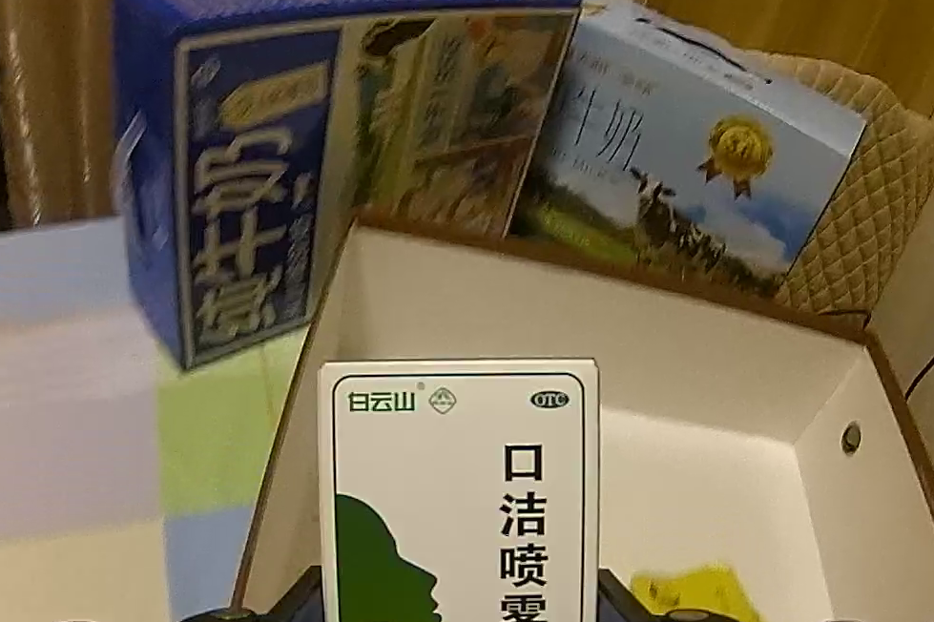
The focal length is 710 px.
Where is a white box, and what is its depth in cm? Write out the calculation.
Location: (456, 469)
Opposite edges: (322, 568), (596, 568)
Apparent span = 596 - 322 = 274 px
Physical span ≈ 4.9 cm
Distance = focal length · physical span / apparent span = 710 · 4.9 / 274 = 12.7 cm
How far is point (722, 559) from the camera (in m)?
0.414
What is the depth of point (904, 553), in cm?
34.4
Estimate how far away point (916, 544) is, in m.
0.335
